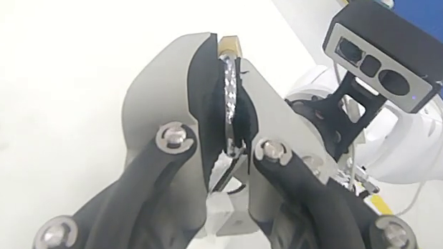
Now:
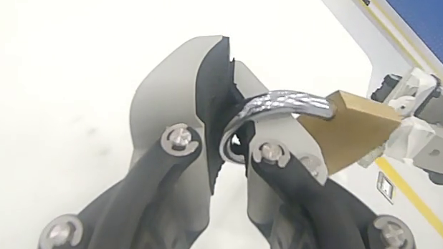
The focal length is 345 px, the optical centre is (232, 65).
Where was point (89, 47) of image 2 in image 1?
[4, 49]
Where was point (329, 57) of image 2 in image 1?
[269, 61]
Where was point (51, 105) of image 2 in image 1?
out of view
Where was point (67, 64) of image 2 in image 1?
out of view
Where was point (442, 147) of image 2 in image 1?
hidden
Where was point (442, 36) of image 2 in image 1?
hidden
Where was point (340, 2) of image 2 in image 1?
out of view
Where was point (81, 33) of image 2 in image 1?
out of view
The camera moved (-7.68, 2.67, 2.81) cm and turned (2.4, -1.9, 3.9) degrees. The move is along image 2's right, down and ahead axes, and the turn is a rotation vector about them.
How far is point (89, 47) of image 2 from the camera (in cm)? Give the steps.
Same point in image 1: (4, 49)
Lens distortion: too large to triangulate
Estimated depth ≈ 28.2 cm
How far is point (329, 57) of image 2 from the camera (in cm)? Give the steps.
Same point in image 1: (269, 61)
Lens distortion: small
With the camera's turn undone = (269, 61) rotated by (-2.4, 1.9, -3.9) degrees = (281, 73)
Parallax in x = 281 − 329 = -48 px
Pixels from centre = 281 − 232 = 49 px
Depth = (focal length × move right − pixels from centre × move ahead) ÷ parallax = (345 × (-7.68) − 49 × 2.81) ÷ (-48) = (-2649.6 − 137.69) ÷ (-48) = -2787.29 ÷ (-48) = 58.1 cm
